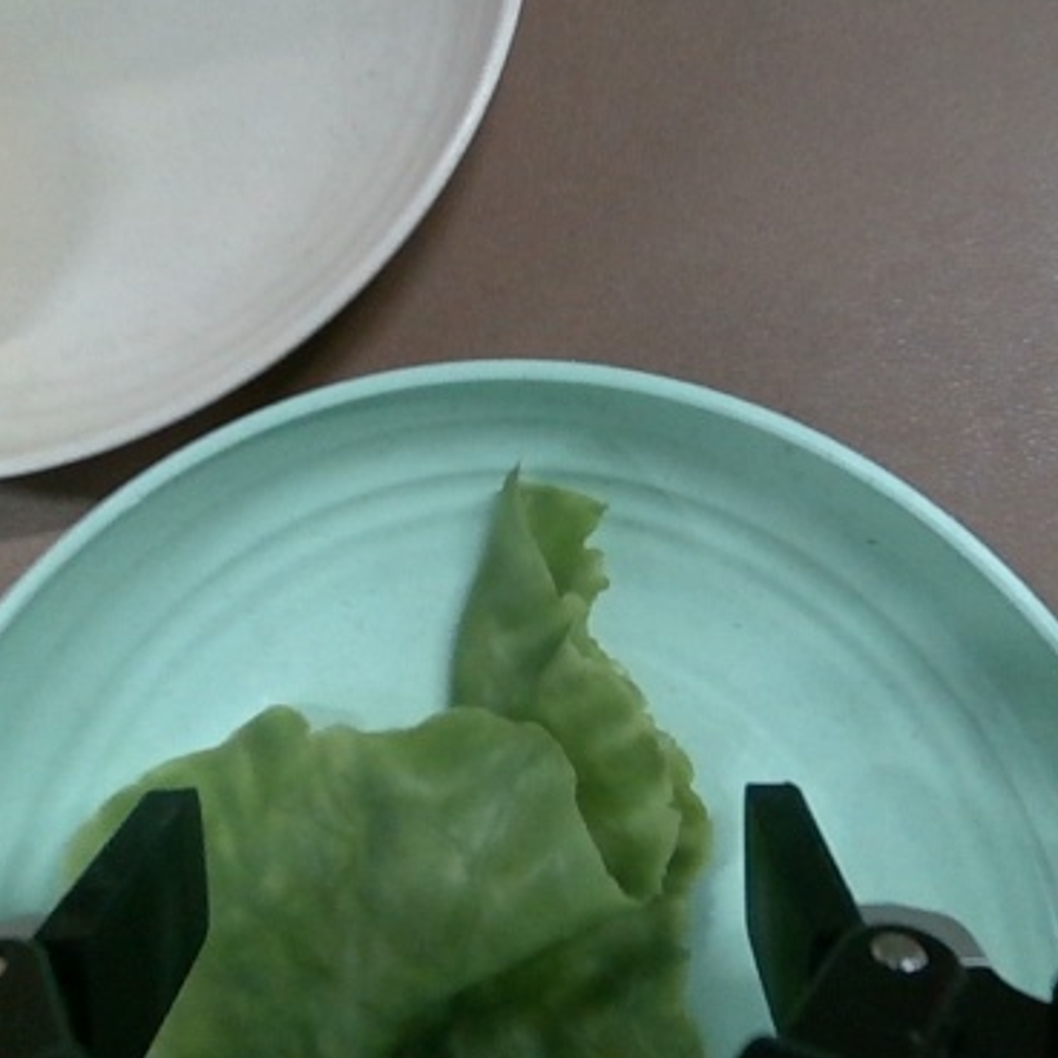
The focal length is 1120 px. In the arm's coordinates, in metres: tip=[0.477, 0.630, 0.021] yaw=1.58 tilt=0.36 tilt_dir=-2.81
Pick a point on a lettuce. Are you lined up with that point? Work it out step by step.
Lettuce: pixel (447, 895)
Going straight down, the gripper lands at: (474, 814)
Offset right in the image ≈ -0.003 m
Offset up in the image ≈ -0.011 m
Image right, in the arm's axes = (cos(yaw), sin(yaw)) = (cos(1.58), sin(1.58)) = (-0.009, 1.000)
Image up, in the arm's axes = (-sin(yaw), cos(yaw)) = (-1.000, -0.009)
Move = offset right × image right + offset up × image up = -0.003 × (-0.009, 1.000) + (-0.011) × (-1.000, -0.009) = (0.011, -0.003) m
Target = tip + move = (0.477, 0.630) + (0.011, -0.003) = (0.488, 0.627) m
Distance to move = √(0.011² + (-0.003)²) = 0.011 m
Lined up (within 0.02 m)? 0.011 < 0.02, so yes
